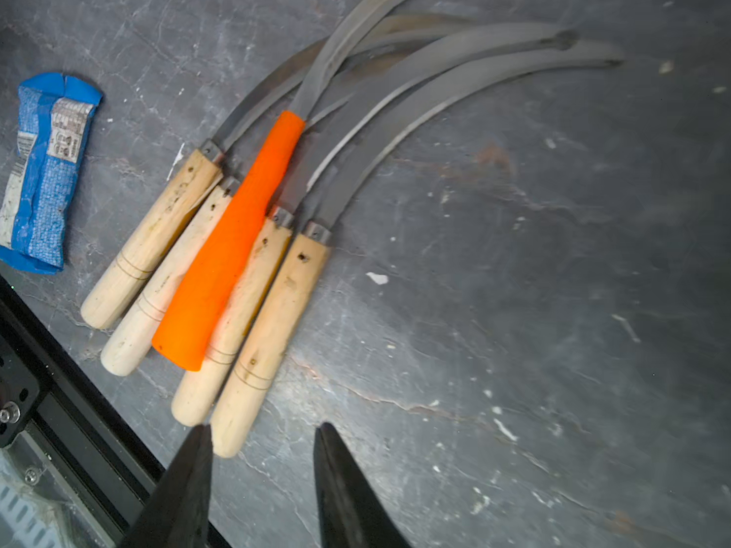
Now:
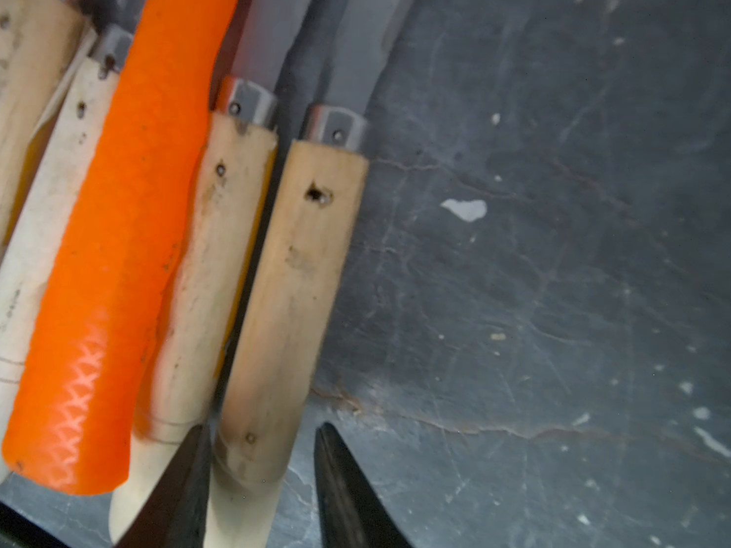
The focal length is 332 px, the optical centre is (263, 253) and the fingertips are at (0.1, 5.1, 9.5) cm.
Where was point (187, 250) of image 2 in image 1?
[244, 271]
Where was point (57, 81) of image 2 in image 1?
[202, 192]
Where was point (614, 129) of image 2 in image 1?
[447, 253]
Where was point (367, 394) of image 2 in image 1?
[322, 368]
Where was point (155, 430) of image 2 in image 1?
[211, 353]
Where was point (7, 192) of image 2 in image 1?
[171, 233]
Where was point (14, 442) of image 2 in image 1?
[158, 338]
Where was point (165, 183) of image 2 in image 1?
[242, 242]
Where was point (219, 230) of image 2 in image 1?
[259, 265]
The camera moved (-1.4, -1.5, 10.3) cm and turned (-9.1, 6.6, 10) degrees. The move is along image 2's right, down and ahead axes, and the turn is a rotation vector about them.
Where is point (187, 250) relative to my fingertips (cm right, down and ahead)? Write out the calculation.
Match in image 1: (244, 271)
Lens distortion: small, but non-square pixels can throw off triangulation
Depth ≈ 8.2 cm
Right of the camera = (x - centre x) * depth / focal length = (187 - 263) * 8.2 / 332 = -1.9 cm
Down from the camera = (y - centre y) * depth / focal length = (250 - 253) * 8.2 / 332 = -0.1 cm
Offset = (right, down, depth) - fingertips = (-1.9, -0.1, 8.2) - (0.1, 5.1, 9.5) = (-2.0, -5.2, -1.3) cm
Is that point where the fingertips would close? no
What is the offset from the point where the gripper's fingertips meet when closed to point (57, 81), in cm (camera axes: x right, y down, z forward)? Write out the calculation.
Match in image 1: (202, 192)
Lens distortion: small
Corrected for the turn = (202, 192) rotated by (9.1, -6.6, -10) degrees = (143, 149)
Shift in x = 143 - 57 = 86 px
Pixels from centre = 143 - 263 = -120 px
Depth = (focal length * move right - pixels from centre * move ahead) / shift = (332 * (-1.4) - (-120) * 10.3) / 86 = (-464.8 - (-1236)) / 86 = 771.2 / 86 = 9.0 cm
Right of the camera ≈ -5.6 cm
Down from the camera ≈ -4.4 cm
Offset = (right, down, depth) - fingertips = (-5.6, -4.4, 9.0) - (0.1, 5.1, 9.5) = (-5.7, -9.5, -0.5) cm
Is that point where the fingertips would close? no
